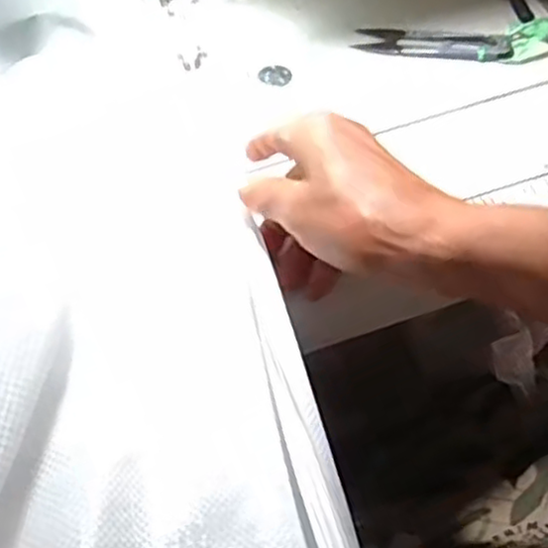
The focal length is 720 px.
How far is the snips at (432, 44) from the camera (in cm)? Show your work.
Edges: (354, 43), (513, 51)
Real size ≈ 10.2 cm
Size in pixels = √((513 − 354)² + (51 − 43)²) = 159 px
Depth = focal length × real size / size in pixels = 720 × 10.2 / 159 = 46.2 cm
